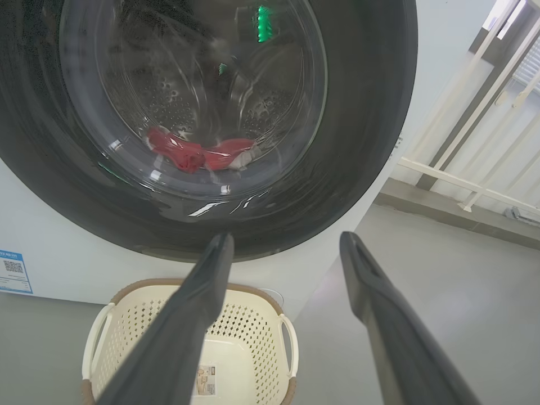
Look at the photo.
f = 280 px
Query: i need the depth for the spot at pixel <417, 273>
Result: Maybe 100.9 centimeters.
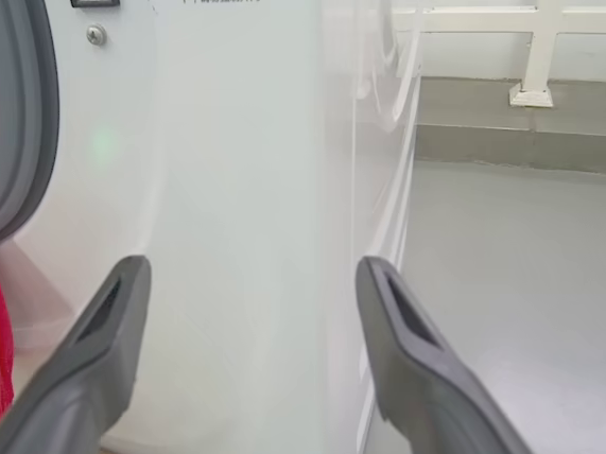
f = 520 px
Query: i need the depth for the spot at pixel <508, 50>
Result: Maybe 108.2 centimeters.
